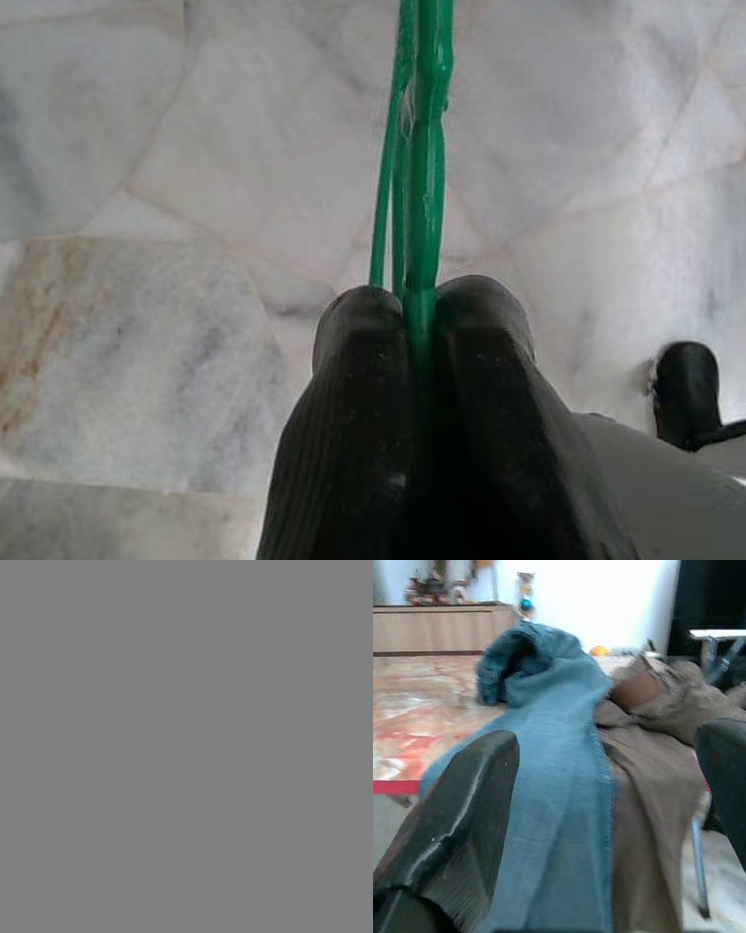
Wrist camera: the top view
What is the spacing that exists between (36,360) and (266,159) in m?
0.40

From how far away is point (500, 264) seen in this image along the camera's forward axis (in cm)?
66.7

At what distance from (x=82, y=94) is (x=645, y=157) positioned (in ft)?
2.48

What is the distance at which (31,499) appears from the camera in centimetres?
69.2

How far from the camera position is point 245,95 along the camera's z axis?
71.2 cm

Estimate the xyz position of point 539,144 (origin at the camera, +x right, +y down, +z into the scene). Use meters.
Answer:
(0.212, -0.173, 0.679)

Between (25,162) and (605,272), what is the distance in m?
0.78

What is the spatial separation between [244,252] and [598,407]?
48.0 cm

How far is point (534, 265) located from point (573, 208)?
87 millimetres

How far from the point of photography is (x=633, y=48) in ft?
2.26

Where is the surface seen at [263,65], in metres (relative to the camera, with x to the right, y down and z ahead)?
(-0.146, -0.286, 0.714)

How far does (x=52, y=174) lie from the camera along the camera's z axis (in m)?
0.73

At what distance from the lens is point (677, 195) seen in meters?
0.67

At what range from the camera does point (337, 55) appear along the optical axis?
2.321ft

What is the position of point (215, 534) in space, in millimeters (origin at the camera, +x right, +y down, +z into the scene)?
(-197, 319, 674)

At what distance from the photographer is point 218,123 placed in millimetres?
712

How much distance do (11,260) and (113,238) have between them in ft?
0.48

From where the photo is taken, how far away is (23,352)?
709mm
